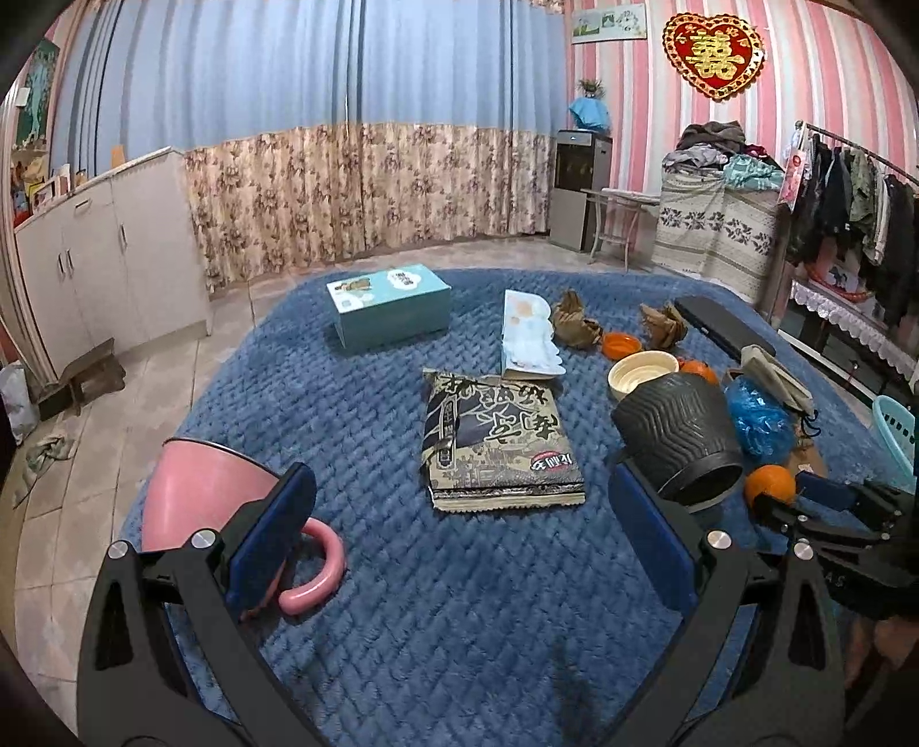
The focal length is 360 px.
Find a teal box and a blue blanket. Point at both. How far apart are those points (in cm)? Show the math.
Teal box: pixel (381, 307), depth ≈ 30.7 cm
Blue blanket: pixel (521, 626), depth ≈ 13.1 cm
Offset across the image ≈ 20.0 cm
Depth offset = 30.7 - 13.1 = 17.6 cm
Total distance = sqrt(offset across the image^2 + depth offset^2) = sqrt(20.0^2 + 17.6^2) = 26.6 cm
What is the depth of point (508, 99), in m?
2.172
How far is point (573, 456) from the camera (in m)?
0.206
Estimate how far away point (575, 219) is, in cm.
260.3
